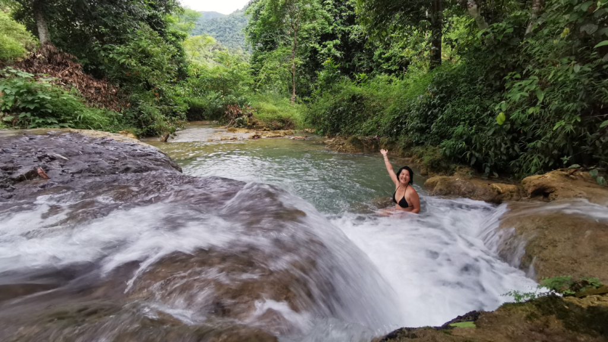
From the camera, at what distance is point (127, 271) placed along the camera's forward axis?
2.07m

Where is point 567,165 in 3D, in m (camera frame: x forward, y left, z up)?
(4.43, -4.21, 0.09)

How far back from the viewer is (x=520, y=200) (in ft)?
13.9

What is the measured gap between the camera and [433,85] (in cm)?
744

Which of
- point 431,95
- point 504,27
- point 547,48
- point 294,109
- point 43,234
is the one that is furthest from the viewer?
point 294,109

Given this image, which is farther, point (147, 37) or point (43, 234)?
point (147, 37)

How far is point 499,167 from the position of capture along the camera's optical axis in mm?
5496

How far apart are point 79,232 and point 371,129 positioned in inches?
354

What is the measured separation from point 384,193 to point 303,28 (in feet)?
51.7

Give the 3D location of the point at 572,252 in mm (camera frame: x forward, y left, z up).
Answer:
(2520, -2440, -742)

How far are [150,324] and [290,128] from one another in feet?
50.2

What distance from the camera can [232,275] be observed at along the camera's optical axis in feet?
6.48

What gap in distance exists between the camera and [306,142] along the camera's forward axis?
38.0 feet

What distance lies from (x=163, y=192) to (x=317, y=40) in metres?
18.9

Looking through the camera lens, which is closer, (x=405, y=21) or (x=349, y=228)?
(x=349, y=228)

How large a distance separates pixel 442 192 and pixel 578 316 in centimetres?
378

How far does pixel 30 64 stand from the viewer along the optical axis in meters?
8.90

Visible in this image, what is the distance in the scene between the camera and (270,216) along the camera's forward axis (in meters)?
3.23

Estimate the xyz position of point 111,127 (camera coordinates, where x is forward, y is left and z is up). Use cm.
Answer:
(916, 635, 142)

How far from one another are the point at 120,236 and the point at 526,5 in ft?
29.9

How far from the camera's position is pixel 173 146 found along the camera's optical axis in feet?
32.9

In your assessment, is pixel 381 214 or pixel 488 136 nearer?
pixel 381 214

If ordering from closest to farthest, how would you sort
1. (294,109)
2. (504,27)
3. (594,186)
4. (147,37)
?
(594,186) < (504,27) < (147,37) < (294,109)
